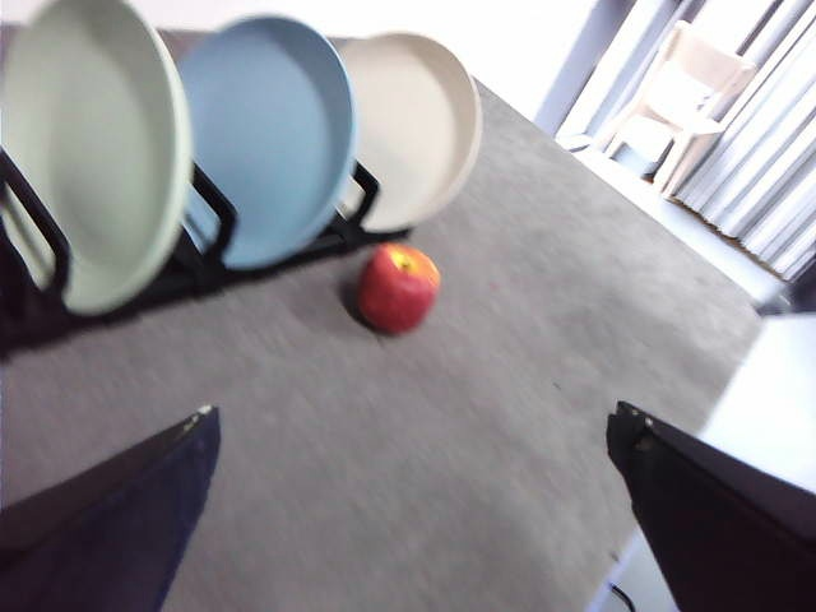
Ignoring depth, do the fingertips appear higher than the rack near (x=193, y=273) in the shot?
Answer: No
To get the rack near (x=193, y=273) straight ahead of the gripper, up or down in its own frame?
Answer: down
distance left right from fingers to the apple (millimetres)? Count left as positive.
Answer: 16
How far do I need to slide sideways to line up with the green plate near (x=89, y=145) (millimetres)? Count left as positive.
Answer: 227
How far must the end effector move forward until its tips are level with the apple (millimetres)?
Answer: 336
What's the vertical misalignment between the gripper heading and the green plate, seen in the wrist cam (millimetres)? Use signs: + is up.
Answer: 35
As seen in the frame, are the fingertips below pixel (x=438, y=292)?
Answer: Yes
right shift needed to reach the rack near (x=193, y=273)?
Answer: No
